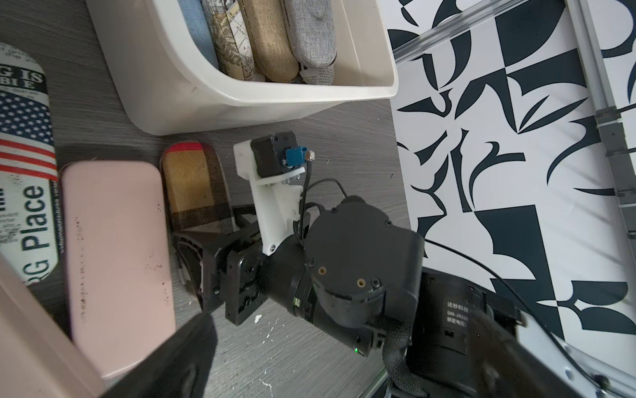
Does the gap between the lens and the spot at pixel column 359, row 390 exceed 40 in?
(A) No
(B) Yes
(A)
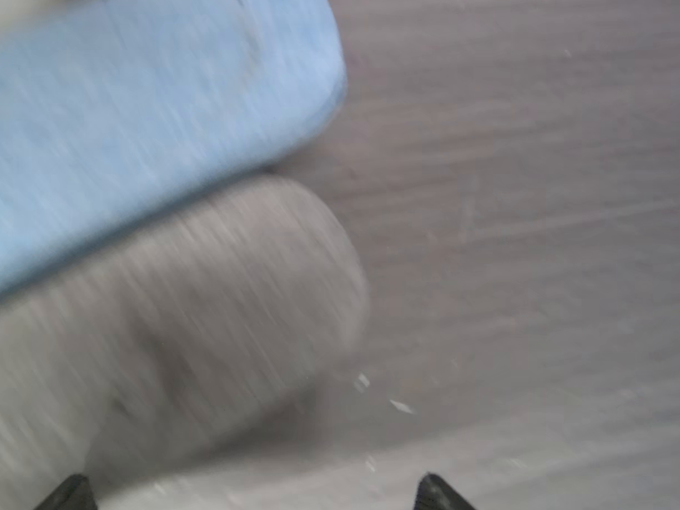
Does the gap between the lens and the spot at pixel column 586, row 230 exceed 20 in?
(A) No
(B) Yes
(A)
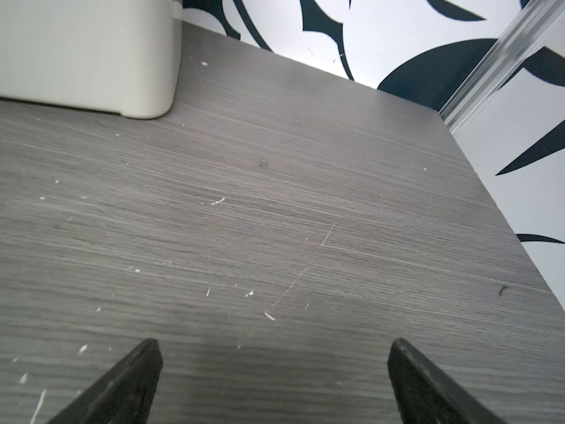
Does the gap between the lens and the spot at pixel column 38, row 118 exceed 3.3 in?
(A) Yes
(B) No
(A)
